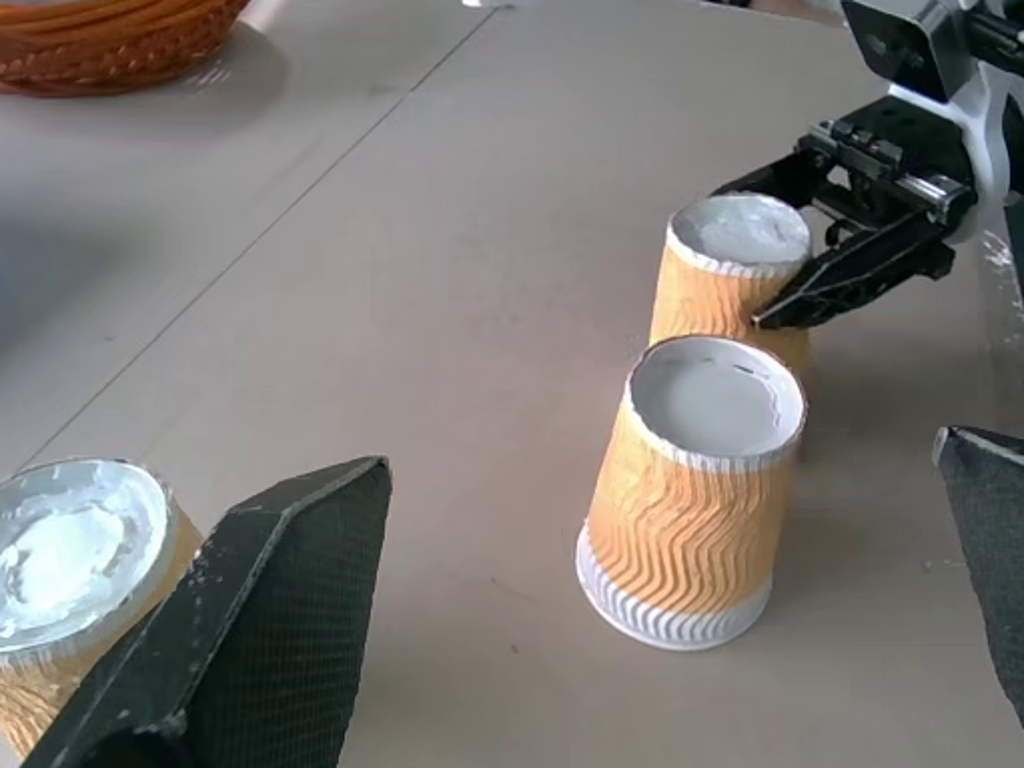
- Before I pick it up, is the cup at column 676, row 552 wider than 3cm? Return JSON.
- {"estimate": true}
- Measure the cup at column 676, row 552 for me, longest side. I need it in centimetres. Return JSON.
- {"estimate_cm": 9.9}
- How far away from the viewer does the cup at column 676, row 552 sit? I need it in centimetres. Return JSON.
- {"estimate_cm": 23.2}
